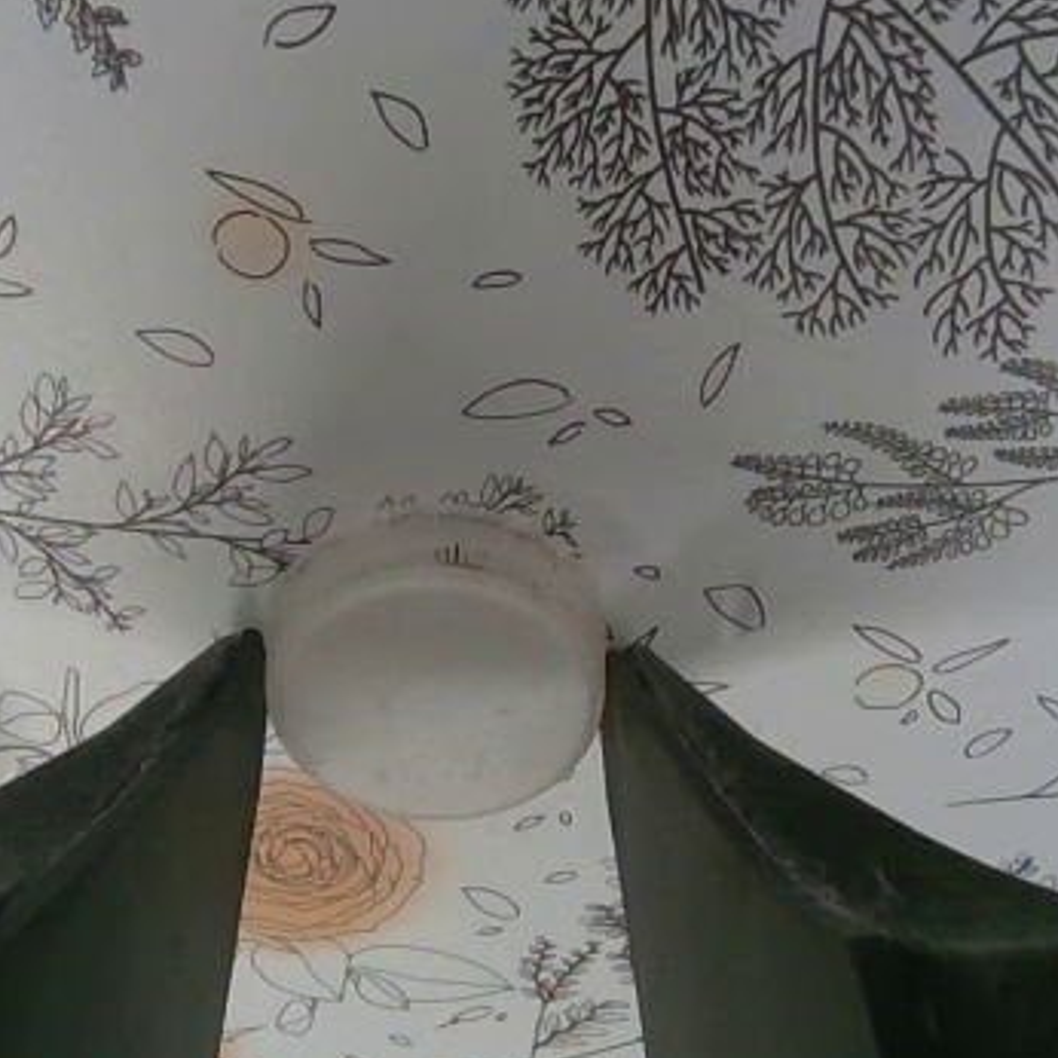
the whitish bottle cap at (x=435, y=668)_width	3.8cm
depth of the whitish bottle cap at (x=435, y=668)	13.4cm
